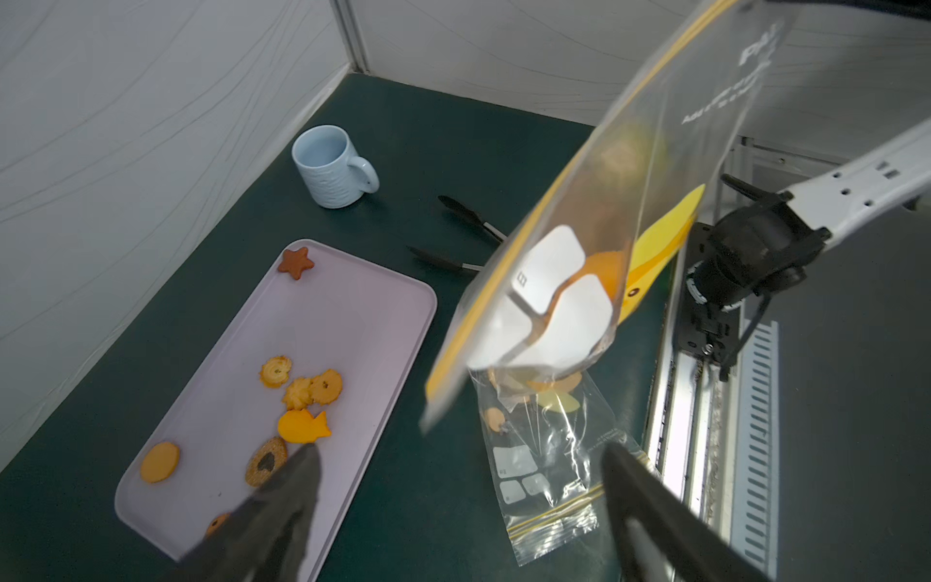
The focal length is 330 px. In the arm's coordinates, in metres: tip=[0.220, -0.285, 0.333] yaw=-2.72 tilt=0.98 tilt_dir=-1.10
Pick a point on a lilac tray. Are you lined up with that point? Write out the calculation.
Lilac tray: pixel (353, 312)
Going straight down, the gripper lands at: (481, 471)
Error right in the picture ≈ -0.177 m
Error up in the picture ≈ 0.190 m
Picture right, in the arm's axes = (cos(yaw), sin(yaw)) = (cos(-2.72), sin(-2.72)) = (-0.912, -0.409)
Picture up, in the arm's axes = (-sin(yaw), cos(yaw)) = (0.409, -0.912)
Move = error right × picture right + error up × picture up = -0.177 × (-0.912, -0.409) + 0.190 × (0.409, -0.912) = (0.239, -0.101) m
New position = tip + move = (0.220, -0.285) + (0.239, -0.101) = (0.459, -0.386) m
Length of the move = √(0.239² + (-0.101)²) = 0.259 m
Lined up (within 0.02 m)? 0.259 ≥ 0.02, so no
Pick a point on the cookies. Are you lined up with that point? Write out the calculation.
Cookies: pixel (303, 426)
Going straight down, the gripper lands at: (481, 471)
Error right in the picture ≈ -0.212 m
Error up in the picture ≈ 0.047 m
Picture right, in the arm's axes = (cos(yaw), sin(yaw)) = (cos(-2.72), sin(-2.72)) = (-0.912, -0.409)
Picture up, in the arm's axes = (-sin(yaw), cos(yaw)) = (0.409, -0.912)
Move = error right × picture right + error up × picture up = -0.212 × (-0.912, -0.409) + 0.047 × (0.409, -0.912) = (0.213, 0.044) m
New position = tip + move = (0.220, -0.285) + (0.213, 0.044) = (0.433, -0.241) m
Length of the move = √(0.213² + 0.044²) = 0.217 m
Lined up (within 0.02 m)? 0.217 ≥ 0.02, so no
